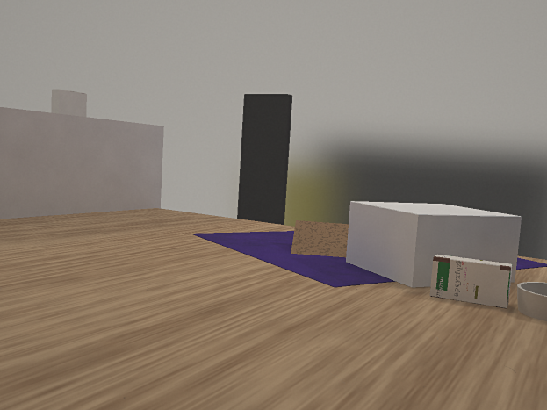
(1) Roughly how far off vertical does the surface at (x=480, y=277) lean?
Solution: 0°
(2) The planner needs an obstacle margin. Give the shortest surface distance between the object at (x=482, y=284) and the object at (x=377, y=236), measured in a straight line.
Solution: 2.0 cm
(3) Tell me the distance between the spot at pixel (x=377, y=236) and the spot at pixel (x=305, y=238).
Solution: 17.2 cm
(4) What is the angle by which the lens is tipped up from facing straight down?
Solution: 85°
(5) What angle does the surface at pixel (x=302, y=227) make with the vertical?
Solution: 65°
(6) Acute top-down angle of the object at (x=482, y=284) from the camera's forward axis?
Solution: 63°
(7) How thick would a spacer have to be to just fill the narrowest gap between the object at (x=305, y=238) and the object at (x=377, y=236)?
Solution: 1.6 cm
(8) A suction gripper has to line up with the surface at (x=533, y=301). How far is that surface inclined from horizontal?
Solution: 83°
